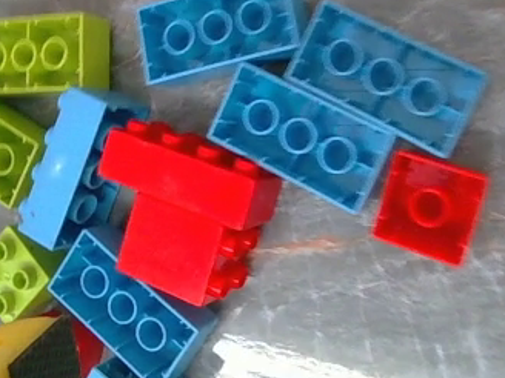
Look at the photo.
end effector lateral offset to the red square plate at (430, 206) = right: 0.042 meters
forward gap from the jaw tips along the gripper's axis to the red square plate at (430, 206) = 0.103 meters
